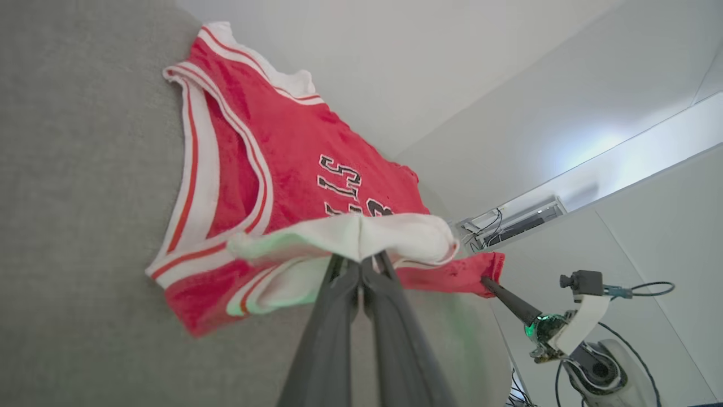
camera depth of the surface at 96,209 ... 13.4 cm
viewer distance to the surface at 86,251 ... 12.4 cm
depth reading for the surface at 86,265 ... 12.1 cm
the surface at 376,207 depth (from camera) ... 34.8 cm
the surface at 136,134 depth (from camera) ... 16.7 cm
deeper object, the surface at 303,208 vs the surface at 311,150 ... the surface at 311,150
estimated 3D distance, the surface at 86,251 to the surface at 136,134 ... 7.7 cm
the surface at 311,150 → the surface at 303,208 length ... 8.4 cm
